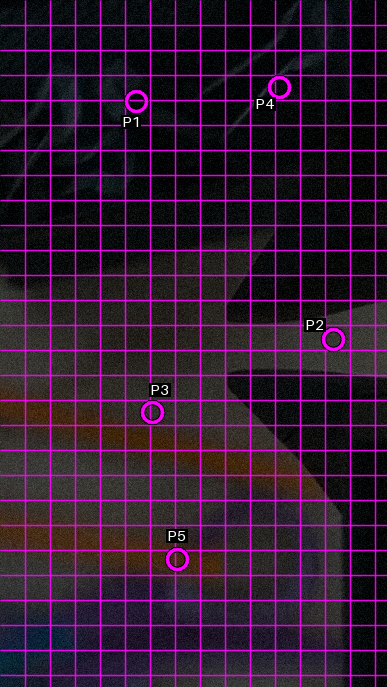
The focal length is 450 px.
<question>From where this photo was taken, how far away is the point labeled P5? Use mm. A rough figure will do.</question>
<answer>Roughly 126 mm.</answer>
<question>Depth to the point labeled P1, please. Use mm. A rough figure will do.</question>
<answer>Somewhere near 137 mm.</answer>
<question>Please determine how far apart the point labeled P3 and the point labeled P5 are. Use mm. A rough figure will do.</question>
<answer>Approximately 43 mm.</answer>
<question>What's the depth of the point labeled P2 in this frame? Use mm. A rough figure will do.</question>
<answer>About 142 mm from the camera.</answer>
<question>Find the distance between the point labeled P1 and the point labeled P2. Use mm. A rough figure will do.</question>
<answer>~93 mm</answer>
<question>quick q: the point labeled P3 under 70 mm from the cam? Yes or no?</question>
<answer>no</answer>
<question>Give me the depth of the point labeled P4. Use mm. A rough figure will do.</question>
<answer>Roughly 143 mm.</answer>
